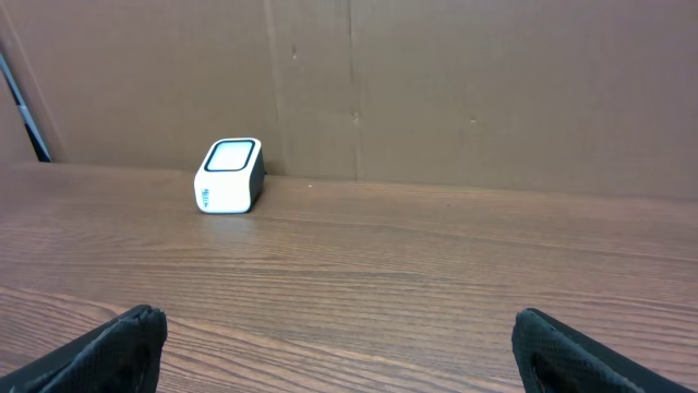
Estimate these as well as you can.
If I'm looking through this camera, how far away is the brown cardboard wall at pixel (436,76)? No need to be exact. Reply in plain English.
The z-distance from the camera to the brown cardboard wall at pixel (436,76) is 55 centimeters.
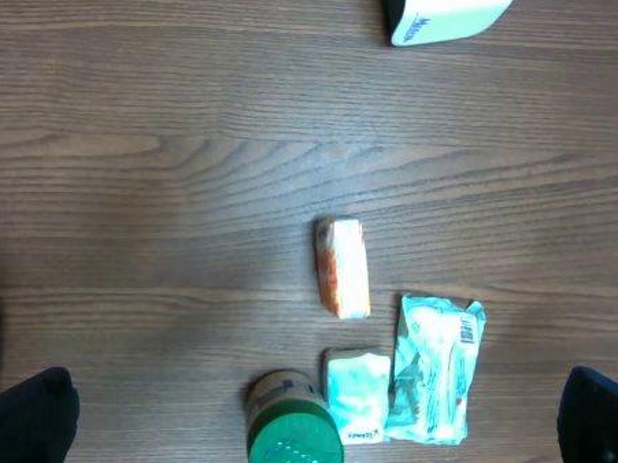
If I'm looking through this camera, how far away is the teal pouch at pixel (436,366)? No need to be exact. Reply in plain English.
The z-distance from the camera to the teal pouch at pixel (436,366) is 37 centimeters.
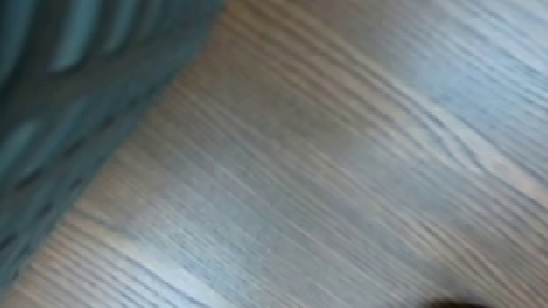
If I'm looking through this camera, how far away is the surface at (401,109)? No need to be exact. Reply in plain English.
The z-distance from the camera to the surface at (401,109) is 29 centimeters.
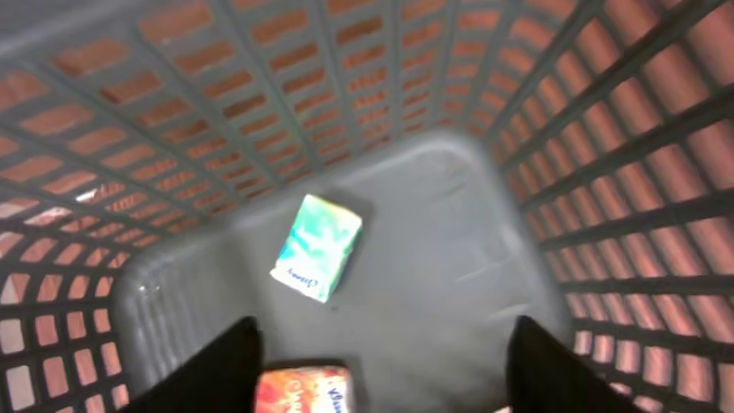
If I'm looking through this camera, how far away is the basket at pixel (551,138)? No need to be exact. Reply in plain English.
The z-distance from the camera to the basket at pixel (551,138) is 24 centimeters.
